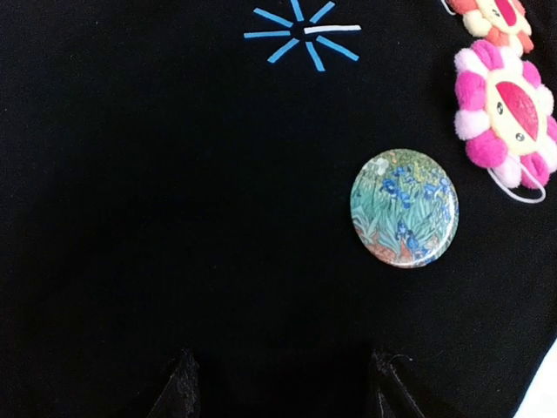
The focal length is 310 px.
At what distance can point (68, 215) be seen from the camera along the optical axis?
101 millimetres

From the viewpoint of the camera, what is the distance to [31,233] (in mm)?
99

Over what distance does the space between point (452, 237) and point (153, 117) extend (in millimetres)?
123

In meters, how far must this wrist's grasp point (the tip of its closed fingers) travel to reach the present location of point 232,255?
0.040

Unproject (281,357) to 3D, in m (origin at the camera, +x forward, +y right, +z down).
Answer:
(0.095, 0.001, 0.049)

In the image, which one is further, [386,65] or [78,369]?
[386,65]

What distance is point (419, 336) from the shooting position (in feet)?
0.321

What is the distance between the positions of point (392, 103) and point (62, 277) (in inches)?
5.84

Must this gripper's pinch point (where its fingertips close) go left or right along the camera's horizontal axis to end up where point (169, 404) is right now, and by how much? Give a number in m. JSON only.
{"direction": "left", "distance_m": 0.029}

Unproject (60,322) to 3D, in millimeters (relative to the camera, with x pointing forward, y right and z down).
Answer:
(93, -85, 44)

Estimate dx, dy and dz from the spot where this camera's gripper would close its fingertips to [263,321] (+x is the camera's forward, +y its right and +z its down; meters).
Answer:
(0.003, -0.007, -0.014)

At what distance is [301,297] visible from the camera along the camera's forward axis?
0.324 ft

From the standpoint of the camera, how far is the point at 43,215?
10.1 centimetres

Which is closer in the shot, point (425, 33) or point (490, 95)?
point (490, 95)

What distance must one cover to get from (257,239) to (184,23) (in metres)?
0.104

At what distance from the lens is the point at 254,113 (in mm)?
111

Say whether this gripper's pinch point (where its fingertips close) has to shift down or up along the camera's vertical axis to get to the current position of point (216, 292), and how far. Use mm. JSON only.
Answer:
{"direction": "up", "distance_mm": 23}

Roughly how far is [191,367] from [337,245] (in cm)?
6.2

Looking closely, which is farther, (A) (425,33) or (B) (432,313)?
(A) (425,33)

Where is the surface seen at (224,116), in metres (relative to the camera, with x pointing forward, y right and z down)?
(0.110, -0.020, -0.035)

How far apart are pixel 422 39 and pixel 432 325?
128mm

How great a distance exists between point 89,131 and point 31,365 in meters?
0.103

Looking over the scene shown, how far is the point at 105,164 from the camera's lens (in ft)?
0.347

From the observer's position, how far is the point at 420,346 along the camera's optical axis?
9.7 centimetres

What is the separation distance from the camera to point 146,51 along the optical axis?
11.6 cm
